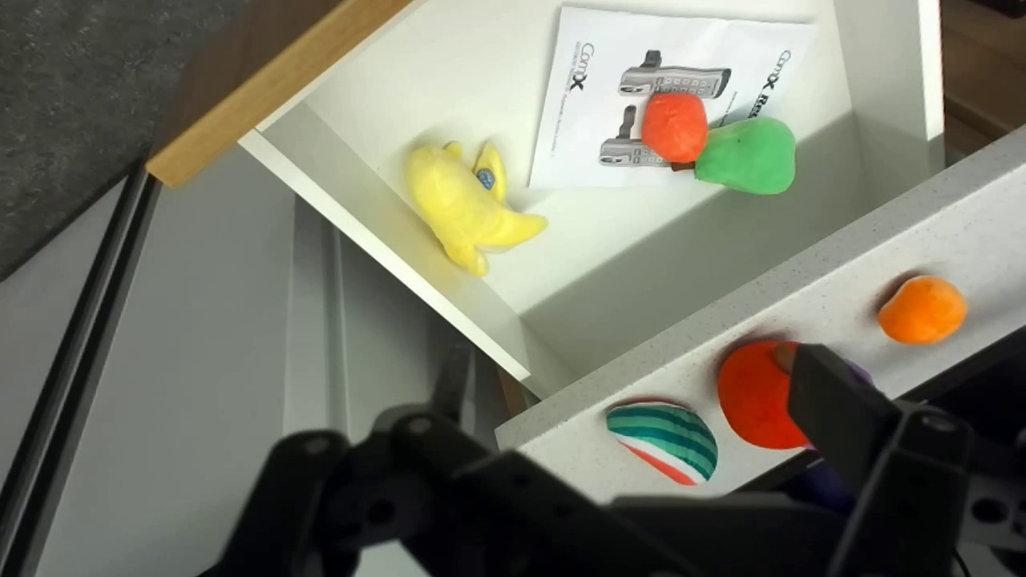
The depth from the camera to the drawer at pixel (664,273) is 60.4 cm.
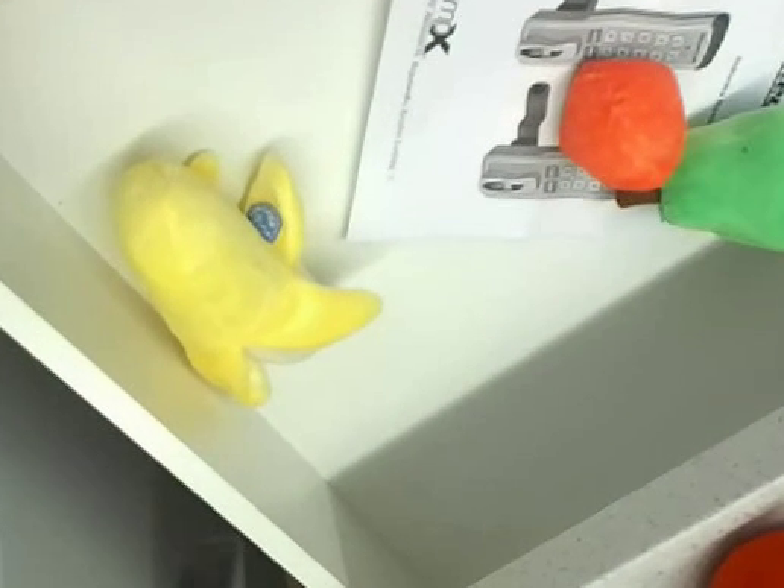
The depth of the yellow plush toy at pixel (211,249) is 45.8 cm.
